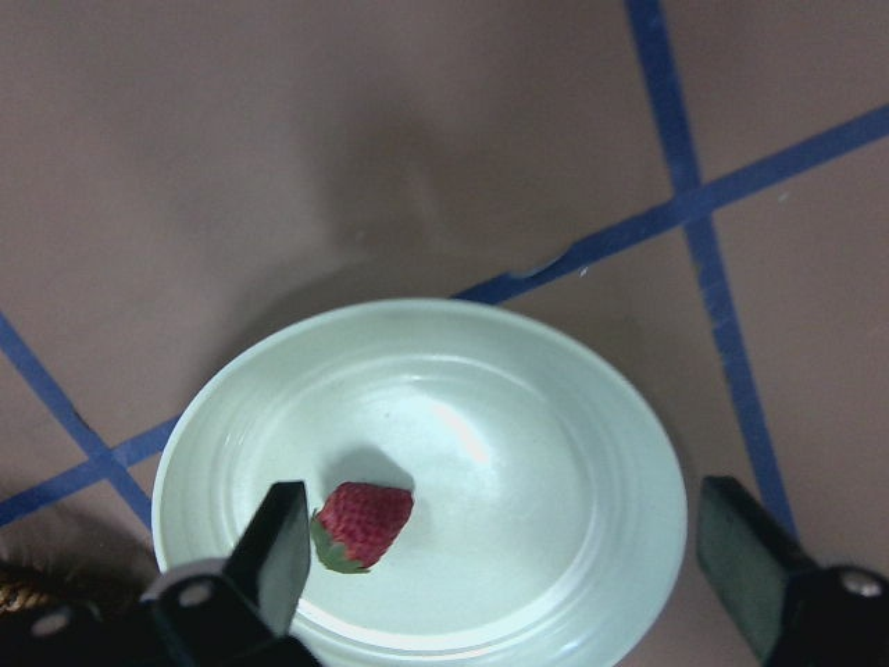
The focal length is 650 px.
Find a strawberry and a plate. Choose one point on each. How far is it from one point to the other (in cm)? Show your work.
Strawberry: pixel (363, 517), depth ≈ 23.3 cm
Plate: pixel (535, 555), depth ≈ 26.4 cm
Offset in the image plane ≈ 7.0 cm
Depth offset = 26.4 - 23.3 = 3.1 cm
Total distance = √(offset in the image plane² + depth offset²) = √(7.0² + 3.1²) = 7.7 cm
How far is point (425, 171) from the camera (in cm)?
21.0
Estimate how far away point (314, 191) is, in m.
0.212
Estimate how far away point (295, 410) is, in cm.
23.5
